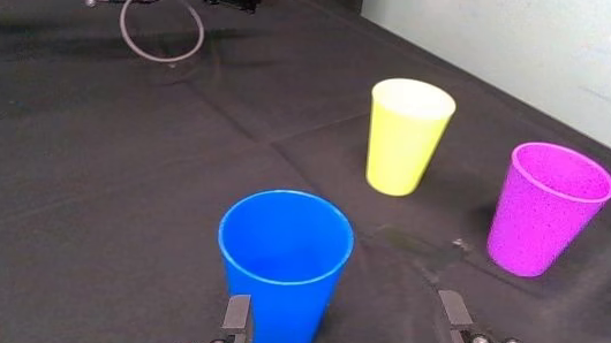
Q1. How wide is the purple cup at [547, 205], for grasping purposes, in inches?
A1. 2.3 inches.

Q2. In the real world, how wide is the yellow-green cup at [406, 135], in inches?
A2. 2.2 inches.

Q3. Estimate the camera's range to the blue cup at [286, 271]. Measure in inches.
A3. 10.7 inches.

